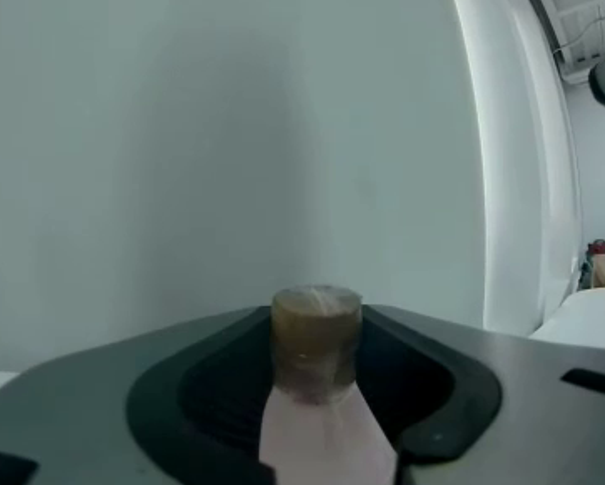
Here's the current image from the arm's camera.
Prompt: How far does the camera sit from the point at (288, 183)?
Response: 337 mm

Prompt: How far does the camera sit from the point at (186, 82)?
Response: 249 mm

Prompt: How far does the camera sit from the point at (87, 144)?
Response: 208 mm

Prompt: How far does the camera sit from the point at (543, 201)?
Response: 598 mm

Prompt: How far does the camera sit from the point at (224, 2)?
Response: 248 mm

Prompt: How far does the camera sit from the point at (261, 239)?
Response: 327 mm

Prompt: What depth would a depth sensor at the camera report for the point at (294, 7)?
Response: 301 mm

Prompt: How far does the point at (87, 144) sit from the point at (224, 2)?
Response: 266 mm

